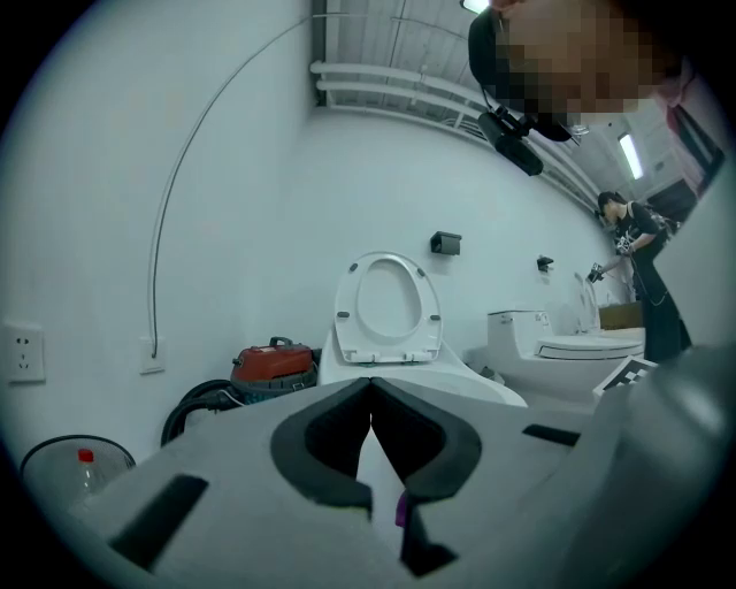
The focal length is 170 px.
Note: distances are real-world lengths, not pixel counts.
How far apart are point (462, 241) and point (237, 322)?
4.674ft

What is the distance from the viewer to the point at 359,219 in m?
1.031

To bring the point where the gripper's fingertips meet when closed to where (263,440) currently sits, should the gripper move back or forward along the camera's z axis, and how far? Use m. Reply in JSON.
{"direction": "back", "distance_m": 0.063}

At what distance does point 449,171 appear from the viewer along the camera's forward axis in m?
1.219

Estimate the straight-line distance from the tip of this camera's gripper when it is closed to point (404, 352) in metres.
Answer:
0.446

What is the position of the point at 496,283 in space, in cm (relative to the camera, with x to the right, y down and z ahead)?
(92.1, -7.2, 108.2)

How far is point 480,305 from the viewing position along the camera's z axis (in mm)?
1032

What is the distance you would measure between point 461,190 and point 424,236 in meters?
0.628

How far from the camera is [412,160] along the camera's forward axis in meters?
1.192

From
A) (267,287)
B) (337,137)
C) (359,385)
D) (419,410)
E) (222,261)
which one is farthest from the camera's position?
(337,137)

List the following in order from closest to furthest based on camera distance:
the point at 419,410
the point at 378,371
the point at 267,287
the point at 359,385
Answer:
the point at 419,410
the point at 359,385
the point at 378,371
the point at 267,287

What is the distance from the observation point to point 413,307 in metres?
0.605

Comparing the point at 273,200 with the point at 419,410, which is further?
the point at 273,200

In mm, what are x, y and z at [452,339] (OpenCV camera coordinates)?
(507, 278, 962)

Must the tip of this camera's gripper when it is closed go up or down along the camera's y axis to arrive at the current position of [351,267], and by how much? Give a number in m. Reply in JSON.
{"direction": "up", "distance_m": 0.147}

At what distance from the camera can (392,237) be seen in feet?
3.396

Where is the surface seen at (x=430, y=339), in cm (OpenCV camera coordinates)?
(20.8, 15.4, 54.6)

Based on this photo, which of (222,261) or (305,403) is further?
(222,261)

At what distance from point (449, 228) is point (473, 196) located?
478mm

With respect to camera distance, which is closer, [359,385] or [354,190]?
[359,385]

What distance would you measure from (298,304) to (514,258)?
161.8 cm

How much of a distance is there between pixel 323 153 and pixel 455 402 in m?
1.587

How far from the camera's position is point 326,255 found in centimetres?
96.3

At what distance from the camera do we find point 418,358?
514 mm

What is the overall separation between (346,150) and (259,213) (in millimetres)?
887

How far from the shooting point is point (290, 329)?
0.862 m

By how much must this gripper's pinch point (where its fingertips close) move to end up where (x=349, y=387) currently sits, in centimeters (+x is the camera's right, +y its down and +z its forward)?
(-1.9, 0.2, -1.4)
